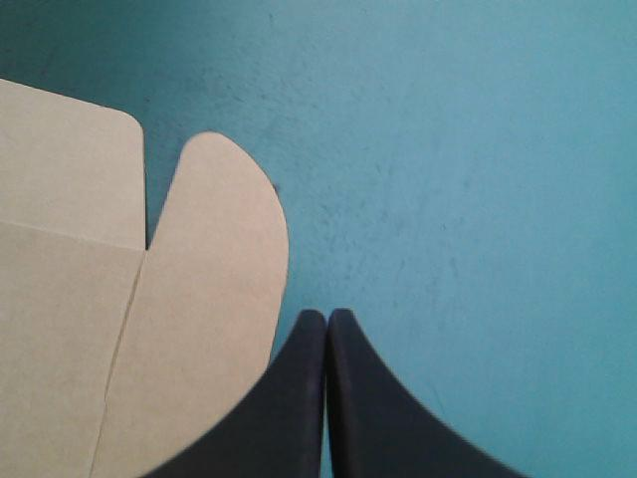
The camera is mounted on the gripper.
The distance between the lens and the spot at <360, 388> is 8.3 centimetres.
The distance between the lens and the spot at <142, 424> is 33.1 centimetres.
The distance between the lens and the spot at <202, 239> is 35.8 centimetres.
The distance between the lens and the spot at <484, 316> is 37.1 centimetres.
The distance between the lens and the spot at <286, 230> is 36.6 centimetres.
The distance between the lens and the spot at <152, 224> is 35.6 centimetres.
